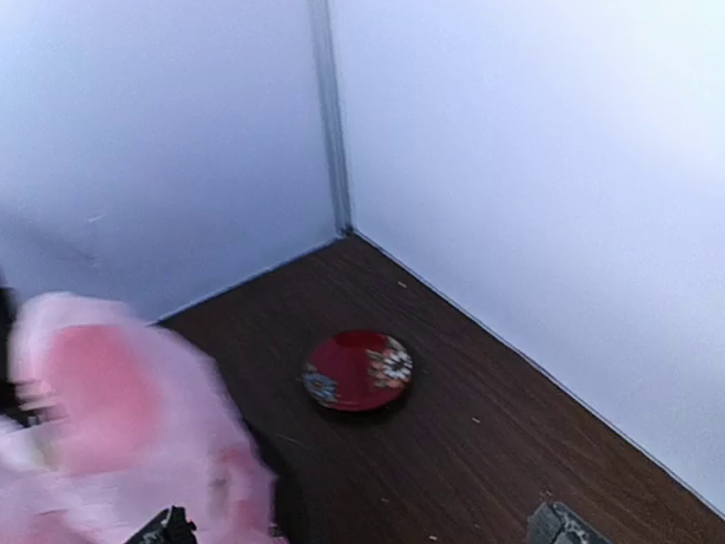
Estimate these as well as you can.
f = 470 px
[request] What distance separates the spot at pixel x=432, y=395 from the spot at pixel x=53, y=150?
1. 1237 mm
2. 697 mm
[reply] 2
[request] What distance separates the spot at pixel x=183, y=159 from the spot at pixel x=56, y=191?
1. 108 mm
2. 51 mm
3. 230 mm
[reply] 3
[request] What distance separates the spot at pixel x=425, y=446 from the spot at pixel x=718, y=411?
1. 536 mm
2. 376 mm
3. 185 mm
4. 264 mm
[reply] 2
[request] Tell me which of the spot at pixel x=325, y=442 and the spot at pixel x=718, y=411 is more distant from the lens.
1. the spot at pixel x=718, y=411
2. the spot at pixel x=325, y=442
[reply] 2
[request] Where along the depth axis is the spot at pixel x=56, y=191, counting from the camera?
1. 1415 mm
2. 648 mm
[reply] 2
